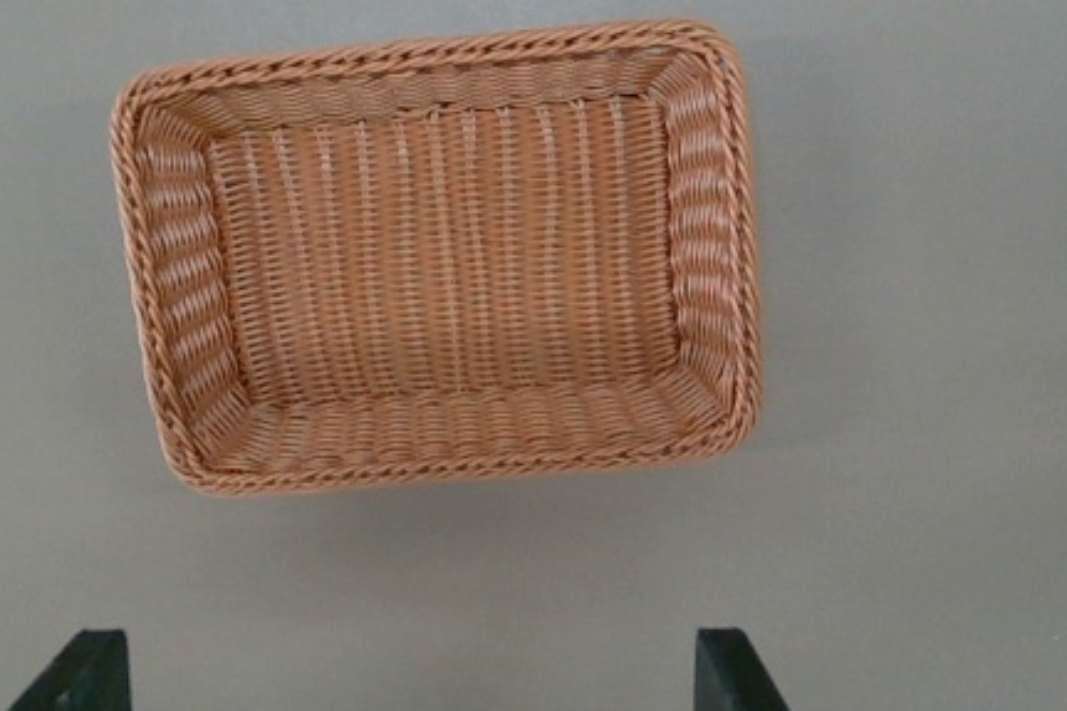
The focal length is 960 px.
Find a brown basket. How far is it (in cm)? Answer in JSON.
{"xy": [449, 253], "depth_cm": 58.2}
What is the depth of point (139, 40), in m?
0.562
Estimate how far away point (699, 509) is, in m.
0.607
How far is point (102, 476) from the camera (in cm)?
61.1
